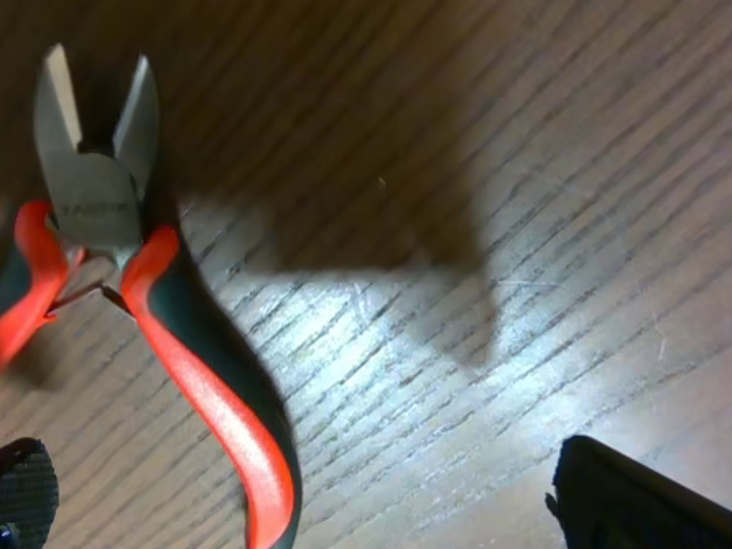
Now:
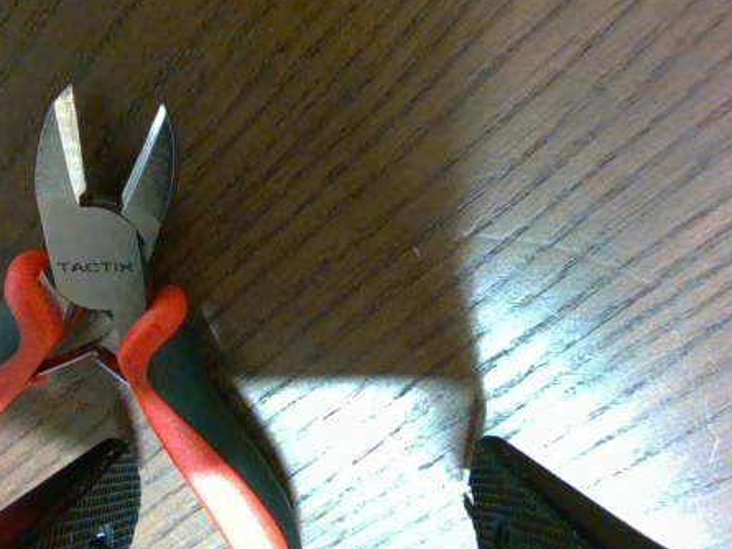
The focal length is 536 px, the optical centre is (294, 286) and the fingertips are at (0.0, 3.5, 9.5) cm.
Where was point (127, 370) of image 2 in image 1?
[131, 301]
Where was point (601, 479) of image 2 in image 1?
[565, 382]
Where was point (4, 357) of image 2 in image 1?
[18, 298]
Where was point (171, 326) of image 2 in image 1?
[165, 261]
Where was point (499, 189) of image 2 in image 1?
[450, 118]
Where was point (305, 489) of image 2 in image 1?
[298, 412]
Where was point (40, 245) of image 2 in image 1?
[44, 192]
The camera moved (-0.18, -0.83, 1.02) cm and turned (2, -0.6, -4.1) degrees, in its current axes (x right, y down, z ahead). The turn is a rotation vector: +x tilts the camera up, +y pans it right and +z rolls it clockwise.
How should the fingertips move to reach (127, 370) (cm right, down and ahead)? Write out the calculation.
Match in image 1: (131, 301)
Lens distortion: small
Corrected for the turn = (131, 301) rotated by (-2, 0.6, 4.1) degrees = (136, 308)
Shift in y = 308 - 370 = -62 px
Pixels from centre = 308 - 286 = 22 px
Depth = (focal length × move down - pixels from centre × move ahead) / shift = (536 × (-0.83) - 22 × 1.02) / (-62) = (-444.88 - 22.44) / (-62) = -467.32 / (-62) = 7.5 cm
Right of the camera = (x - centre x) × depth / focal length = (127 - 294) × 7.5 / 536 = -2.3 cm
Down from the camera = (y - centre y) × depth / focal length = (370 - 286) × 7.5 / 536 = 1.2 cm
Offset = (right, down, depth) - fingertips = (-2.3, 1.2, 7.5) - (0.0, 3.5, 9.5) = (-2.3, -2.3, -2.0) cm
Between the fingers? no
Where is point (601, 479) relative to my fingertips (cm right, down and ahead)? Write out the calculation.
Match in image 1: (565, 382)
Lens distortion: small
Corrected for the turn = (565, 382) rotated by (-2, 0.6, 4.1) degrees = (566, 422)
Shift in y = 422 - 479 = -57 px
Pixels from centre = 422 - 286 = 136 px
Depth = (focal length × move down - pixels from centre × move ahead) / shift = (536 × (-0.83) - 136 × 1.02) / (-57) = (-444.88 - 138.72) / (-57) = -583.6 / (-57) = 10.2 cm
Right of the camera = (x - centre x) × depth / focal length = (601 - 294) × 10.2 / 536 = 5.8 cm
Down from the camera = (y - centre y) × depth / focal length = (479 - 286) × 10.2 / 536 = 3.7 cm
Offset = (right, down, depth) - fingertips = (5.8, 3.7, 10.2) - (0.0, 3.5, 9.5) = (5.8, 0.2, 0.7) cm
Between the fingers? no
